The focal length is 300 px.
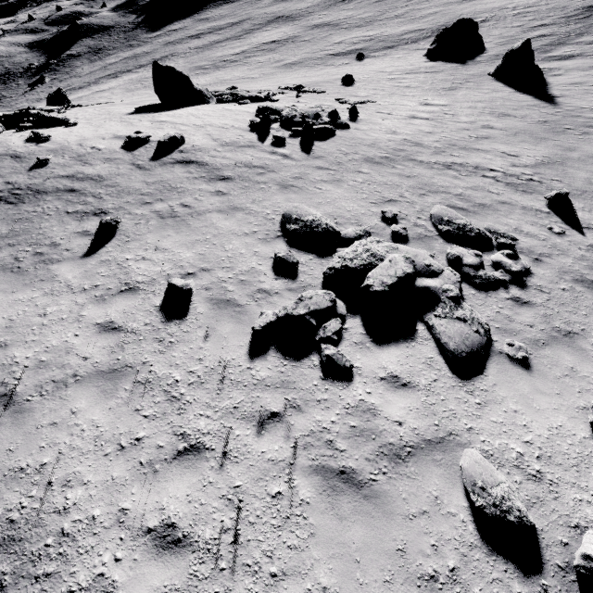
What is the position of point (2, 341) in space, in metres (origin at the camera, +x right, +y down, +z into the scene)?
(-5.94, 0.91, 5.98)

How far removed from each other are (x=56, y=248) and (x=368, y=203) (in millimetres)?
9459

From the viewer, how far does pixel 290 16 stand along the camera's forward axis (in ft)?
214

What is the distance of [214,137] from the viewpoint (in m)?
13.7

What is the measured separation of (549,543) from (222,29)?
101 meters

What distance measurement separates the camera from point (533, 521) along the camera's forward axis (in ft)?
13.5

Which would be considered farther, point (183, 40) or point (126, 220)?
point (183, 40)

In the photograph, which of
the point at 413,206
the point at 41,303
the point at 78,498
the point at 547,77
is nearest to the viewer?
the point at 78,498

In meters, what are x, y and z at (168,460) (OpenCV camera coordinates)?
(-1.98, 2.53, 4.58)

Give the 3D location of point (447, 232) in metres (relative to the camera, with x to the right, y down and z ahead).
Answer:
(4.55, -1.94, 8.95)

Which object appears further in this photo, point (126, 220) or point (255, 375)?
point (126, 220)

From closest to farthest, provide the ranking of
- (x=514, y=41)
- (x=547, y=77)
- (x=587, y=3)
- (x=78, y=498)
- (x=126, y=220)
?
(x=78, y=498) < (x=126, y=220) < (x=547, y=77) < (x=514, y=41) < (x=587, y=3)

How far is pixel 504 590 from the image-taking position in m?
3.75

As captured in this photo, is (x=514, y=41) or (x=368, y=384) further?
(x=514, y=41)

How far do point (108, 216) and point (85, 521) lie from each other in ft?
26.9

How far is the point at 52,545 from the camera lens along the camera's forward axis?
3863mm

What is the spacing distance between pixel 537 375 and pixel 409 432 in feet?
10.4

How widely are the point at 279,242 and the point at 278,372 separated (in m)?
4.05

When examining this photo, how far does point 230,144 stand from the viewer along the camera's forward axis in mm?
13227

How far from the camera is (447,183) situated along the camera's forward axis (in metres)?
11.3

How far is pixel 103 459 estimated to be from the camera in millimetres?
4566

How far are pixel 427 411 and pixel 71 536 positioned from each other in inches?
219

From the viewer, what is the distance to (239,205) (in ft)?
31.7
